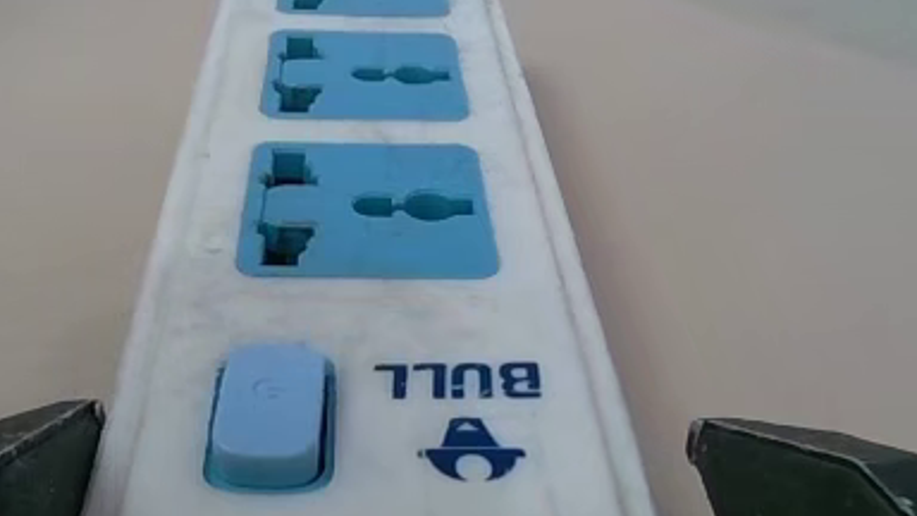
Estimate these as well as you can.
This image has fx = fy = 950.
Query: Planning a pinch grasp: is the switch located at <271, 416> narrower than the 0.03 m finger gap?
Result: yes
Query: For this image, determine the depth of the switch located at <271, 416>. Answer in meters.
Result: approx. 0.091 m
